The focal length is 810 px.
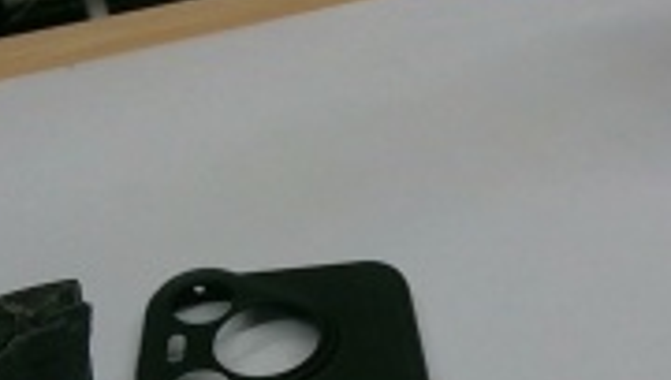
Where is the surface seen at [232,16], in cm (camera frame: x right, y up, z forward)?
(-5.6, 9.7, 48.4)

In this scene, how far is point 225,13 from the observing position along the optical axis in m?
0.488

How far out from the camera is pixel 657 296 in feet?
0.793

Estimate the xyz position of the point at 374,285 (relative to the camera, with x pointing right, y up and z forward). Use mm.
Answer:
(12, -29, 243)

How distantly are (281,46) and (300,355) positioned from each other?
0.208 m

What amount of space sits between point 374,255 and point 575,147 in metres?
0.101

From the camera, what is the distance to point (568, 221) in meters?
0.275

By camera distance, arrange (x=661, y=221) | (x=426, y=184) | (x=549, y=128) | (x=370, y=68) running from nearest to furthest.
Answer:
(x=661, y=221), (x=426, y=184), (x=549, y=128), (x=370, y=68)

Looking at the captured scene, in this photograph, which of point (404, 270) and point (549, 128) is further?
point (549, 128)

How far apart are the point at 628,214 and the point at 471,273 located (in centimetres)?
6.5

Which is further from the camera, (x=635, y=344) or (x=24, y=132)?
(x=24, y=132)

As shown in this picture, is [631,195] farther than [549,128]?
No

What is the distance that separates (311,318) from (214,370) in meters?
0.032

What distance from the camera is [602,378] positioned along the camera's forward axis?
21.6 cm

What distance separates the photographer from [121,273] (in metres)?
0.268

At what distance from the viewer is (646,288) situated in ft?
0.804

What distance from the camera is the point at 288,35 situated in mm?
411

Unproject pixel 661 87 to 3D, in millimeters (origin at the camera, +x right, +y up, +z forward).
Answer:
(144, 45, 351)

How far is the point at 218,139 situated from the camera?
13.12 inches

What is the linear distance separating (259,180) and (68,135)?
8.7cm

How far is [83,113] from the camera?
35.6 centimetres

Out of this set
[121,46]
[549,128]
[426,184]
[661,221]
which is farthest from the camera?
[121,46]

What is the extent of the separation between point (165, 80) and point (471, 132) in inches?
5.53
